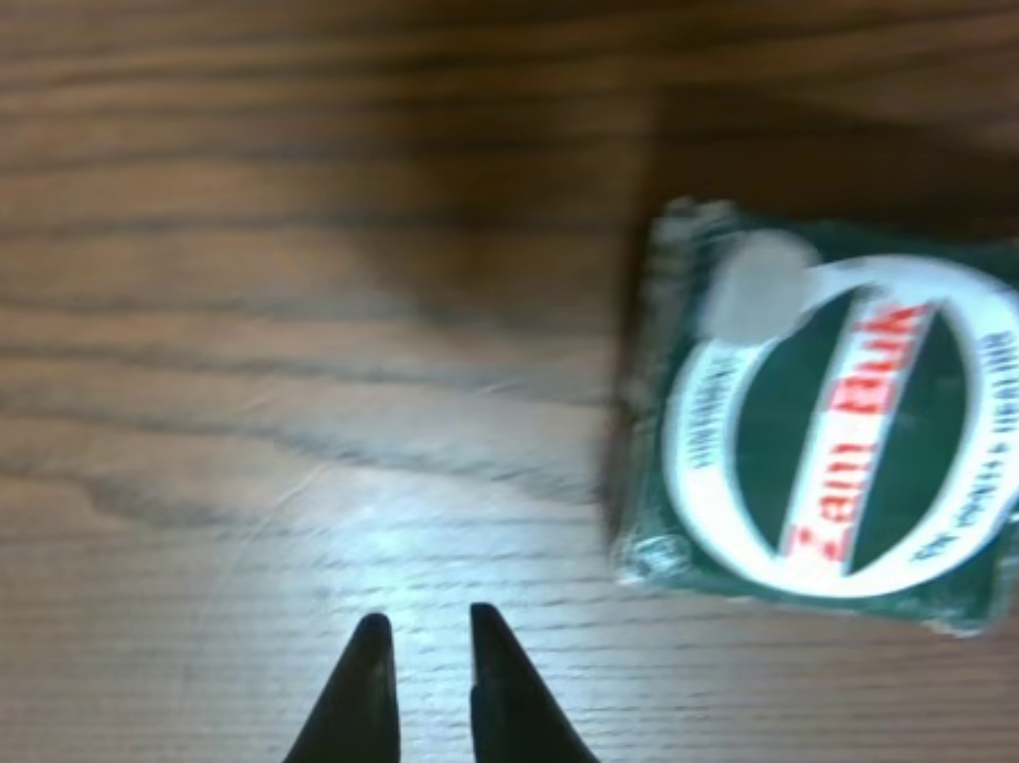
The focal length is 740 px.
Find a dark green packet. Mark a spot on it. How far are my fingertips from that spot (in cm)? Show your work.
Where the fingertips would meet: at (411, 674), depth ≈ 9.5 cm
Dark green packet: at (868, 363), depth ≈ 10.8 cm
Ahead = object depth − fingertip depth = 10.8 − 9.5 = 1.3 cm
Right of the fingertips ≈ 6.8 cm
Down from the fingertips ≈ -4.1 cm
Distance = √(ahead² + right² + down²) = √(1.3² + 6.8² + (-4.1)²) = 8.0 cm
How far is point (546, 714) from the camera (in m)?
0.066
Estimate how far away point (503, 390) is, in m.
0.141
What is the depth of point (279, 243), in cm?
13.7
